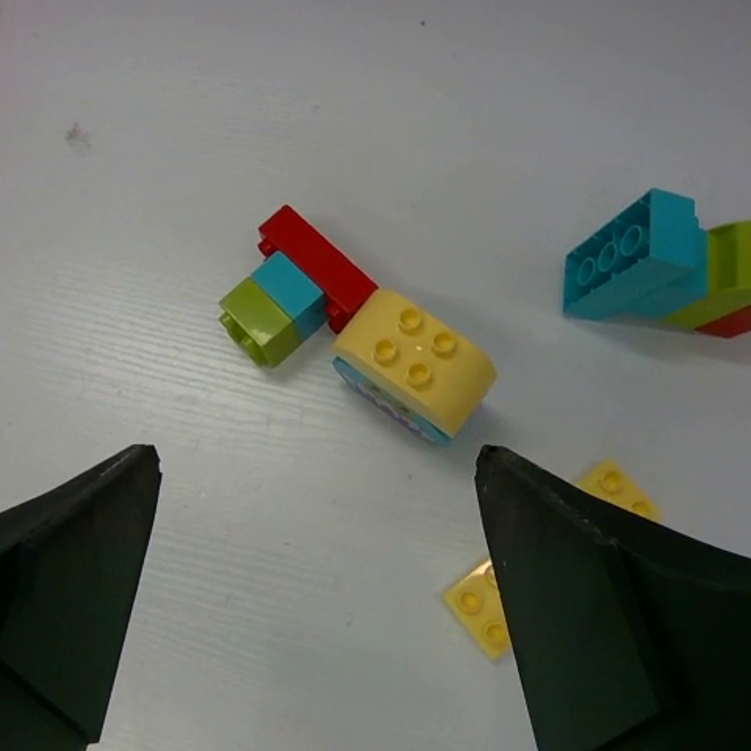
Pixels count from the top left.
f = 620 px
**Question:** Does a forward move of 10 inches take the gripper's fingertips past the blue brick at pixel (279, 277)? Answer yes or no.
**Answer:** Yes.

**Question:** Does a leftward translation of the gripper move it toward the yellow brick at pixel (410, 355)? Answer yes or no.
**Answer:** No.

**Question:** Reply with right or left: which side of the green brick at pixel (254, 321) is the yellow brick at pixel (410, 355) on in the image?
**Answer:** right

**Question:** To put the yellow brick at pixel (410, 355) where the blue brick at pixel (279, 277) is, should it go right or left in the photo?
**Answer:** left

**Question:** Does moving the gripper forward 8 inches result in the fingertips passing the green brick at pixel (254, 321)? Answer yes or no.
**Answer:** Yes.

